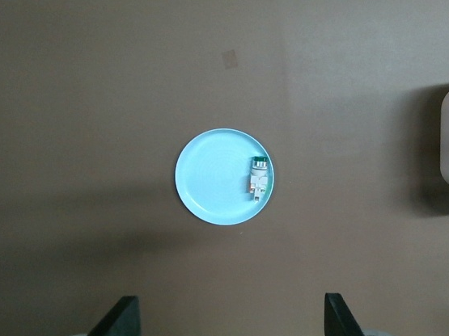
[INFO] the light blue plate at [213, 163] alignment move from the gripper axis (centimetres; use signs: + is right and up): (-6.4, 6.2)
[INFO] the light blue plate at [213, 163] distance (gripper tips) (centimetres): 44.2
